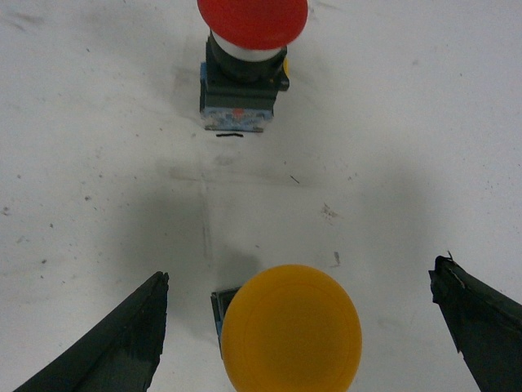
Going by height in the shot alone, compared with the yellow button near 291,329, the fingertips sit higher.
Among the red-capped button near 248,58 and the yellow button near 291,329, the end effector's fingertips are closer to the yellow button.
